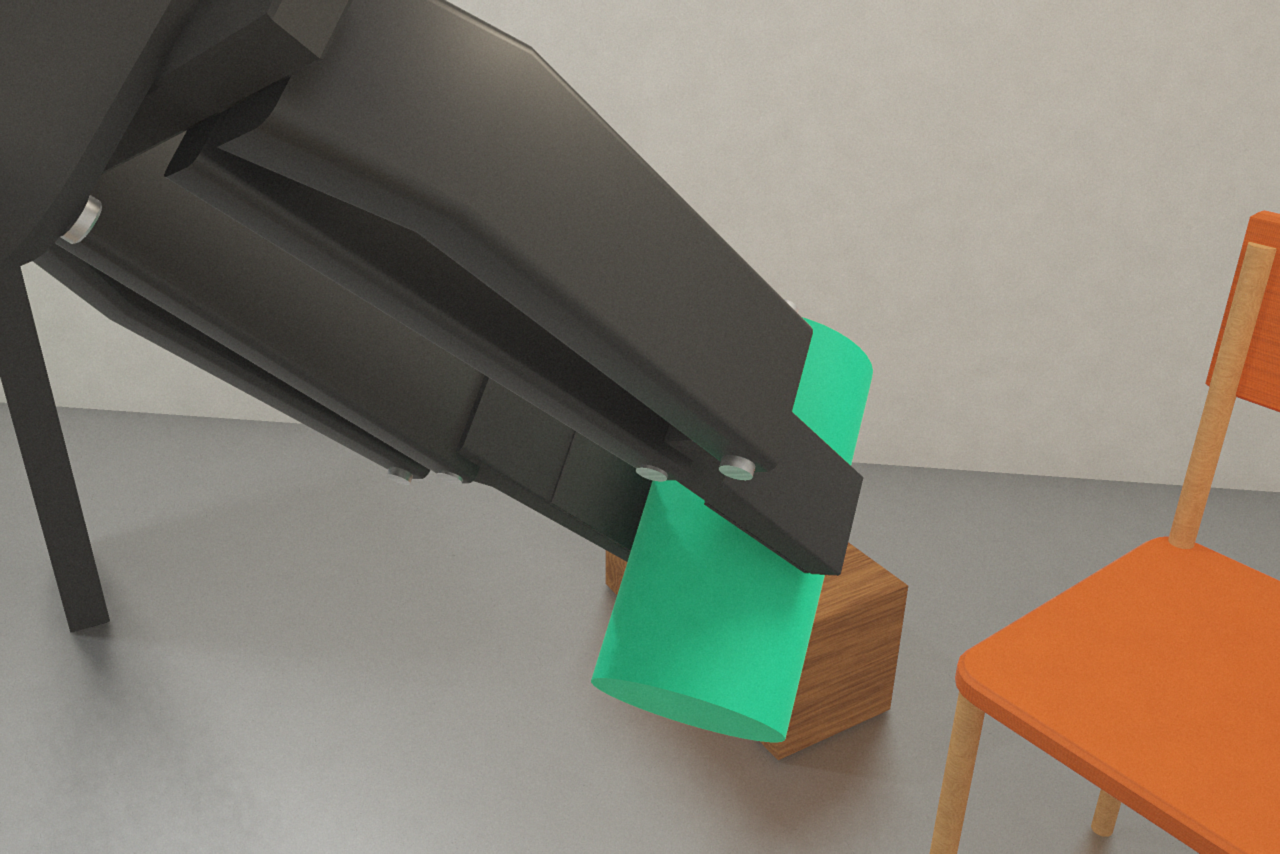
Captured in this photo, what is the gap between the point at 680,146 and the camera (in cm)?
215.7

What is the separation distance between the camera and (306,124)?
0.10 m

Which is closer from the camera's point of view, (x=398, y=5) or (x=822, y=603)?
(x=398, y=5)

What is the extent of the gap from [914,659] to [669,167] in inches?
40.71

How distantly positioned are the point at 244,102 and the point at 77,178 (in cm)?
1.7

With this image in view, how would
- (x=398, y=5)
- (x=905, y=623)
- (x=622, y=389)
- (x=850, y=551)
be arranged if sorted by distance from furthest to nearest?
(x=905, y=623) > (x=850, y=551) > (x=622, y=389) > (x=398, y=5)

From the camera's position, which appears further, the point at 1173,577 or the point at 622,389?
the point at 1173,577

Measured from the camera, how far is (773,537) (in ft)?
0.58

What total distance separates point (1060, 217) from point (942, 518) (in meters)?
0.62

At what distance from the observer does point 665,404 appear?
0.440ft

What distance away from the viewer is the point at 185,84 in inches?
4.29

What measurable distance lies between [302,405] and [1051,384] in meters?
2.29

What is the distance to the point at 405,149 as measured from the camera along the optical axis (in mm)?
106

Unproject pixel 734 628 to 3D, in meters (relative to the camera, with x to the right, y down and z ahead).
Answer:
(0.015, 0.033, 0.181)

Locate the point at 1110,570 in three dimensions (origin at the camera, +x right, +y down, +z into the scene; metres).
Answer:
(0.527, 0.161, 1.245)

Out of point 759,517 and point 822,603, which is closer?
point 759,517

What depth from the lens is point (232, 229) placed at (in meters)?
0.15

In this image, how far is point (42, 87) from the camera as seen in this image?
10.1 centimetres

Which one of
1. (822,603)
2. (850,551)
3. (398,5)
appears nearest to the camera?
(398,5)

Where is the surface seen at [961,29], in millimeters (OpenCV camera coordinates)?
(577, -714, 1999)

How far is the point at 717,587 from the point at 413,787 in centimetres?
149.5

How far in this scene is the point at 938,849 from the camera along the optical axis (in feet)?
3.90

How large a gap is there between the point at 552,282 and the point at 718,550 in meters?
0.08
